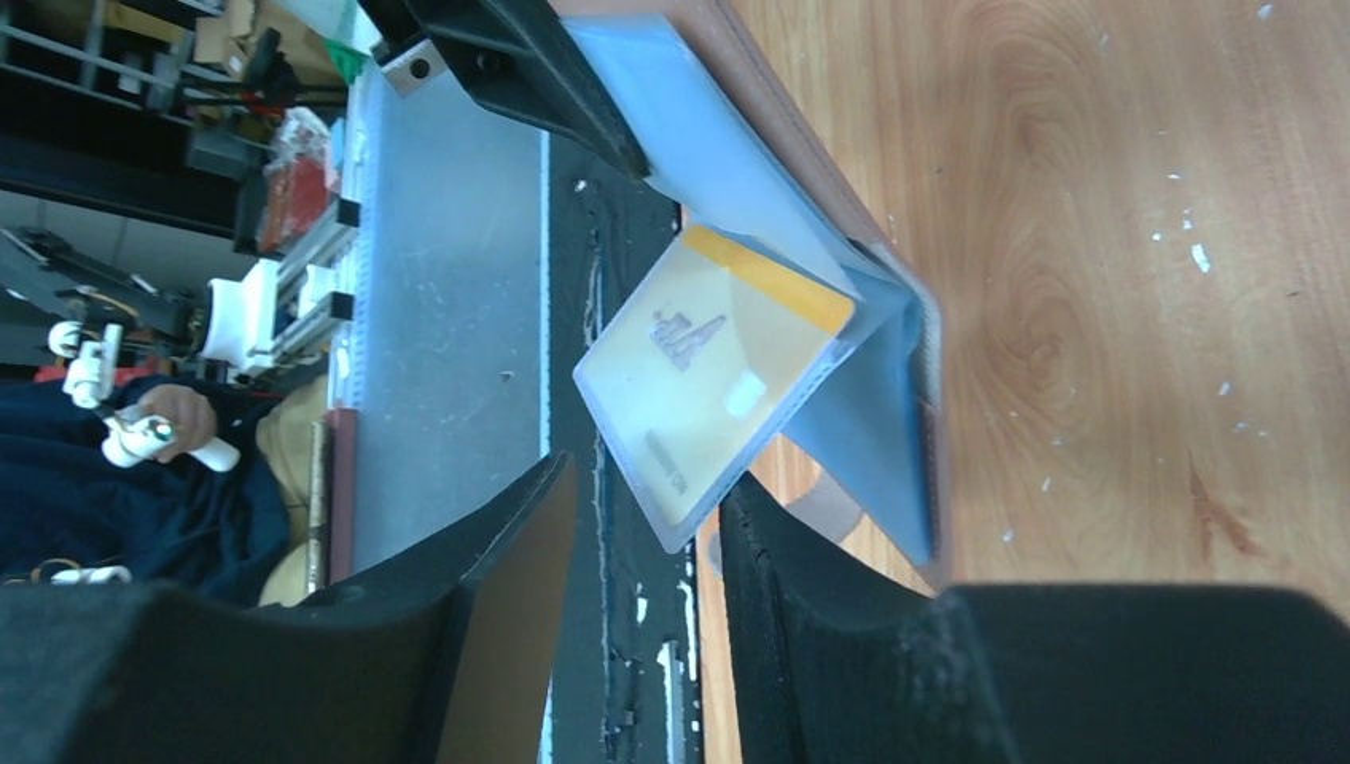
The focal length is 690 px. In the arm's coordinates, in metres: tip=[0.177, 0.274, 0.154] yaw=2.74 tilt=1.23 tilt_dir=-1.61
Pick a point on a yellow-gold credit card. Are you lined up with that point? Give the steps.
Yellow-gold credit card: at (706, 365)
Spot straight below the gripper: (641, 468)
Gap right in the picture: about 0.014 m
Gap up in the picture: about 0.021 m
Picture right, in the arm's axes = (cos(yaw), sin(yaw)) = (cos(2.74), sin(2.74)) = (-0.920, 0.391)
Picture up, in the arm's axes = (-sin(yaw), cos(yaw)) = (-0.391, -0.920)
Move = gap right * picture right + gap up * picture up = 0.014 * (-0.920, 0.391) + 0.021 * (-0.391, -0.920) = (-0.021, -0.014) m
New position = tip + move = (0.177, 0.274) + (-0.021, -0.014) = (0.156, 0.260) m
Length of the move = sqrt((-0.021)^2 + (-0.014)^2) = 0.025 m
Lined up (within 0.02 m)? 0.025 >= 0.02, so no
